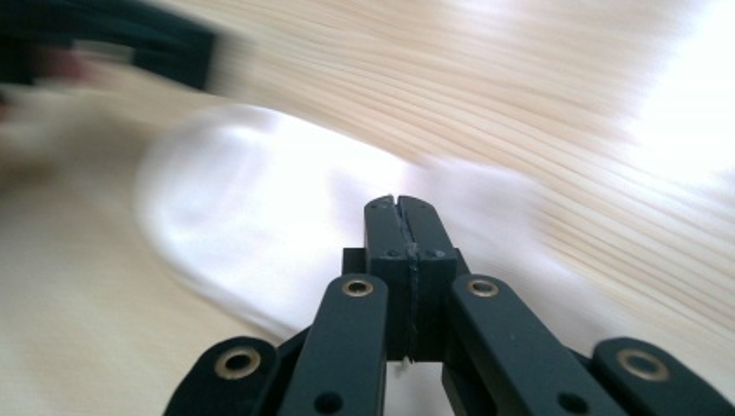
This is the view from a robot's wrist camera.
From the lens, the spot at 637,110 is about 0.174 m away.
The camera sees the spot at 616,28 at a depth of 0.211 m.
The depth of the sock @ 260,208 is 0.166 m.
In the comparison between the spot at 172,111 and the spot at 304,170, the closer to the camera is the spot at 304,170.
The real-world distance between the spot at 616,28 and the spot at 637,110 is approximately 0.069 m.
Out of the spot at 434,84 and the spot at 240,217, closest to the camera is the spot at 240,217.
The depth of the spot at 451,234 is 0.147 m.
